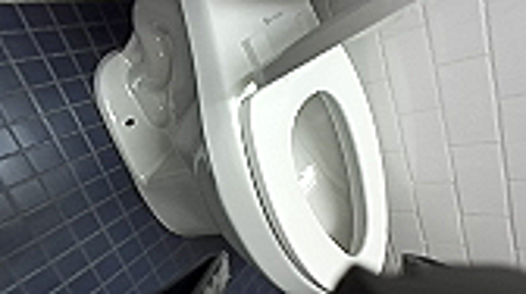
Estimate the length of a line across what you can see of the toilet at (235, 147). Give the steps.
Real size ~ 51.8 cm
Opposite edges: (117, 147), (377, 147)
Size in the image = 377 - 117 = 260 px
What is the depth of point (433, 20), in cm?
47.8
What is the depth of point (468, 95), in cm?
49.3
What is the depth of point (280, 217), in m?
0.333
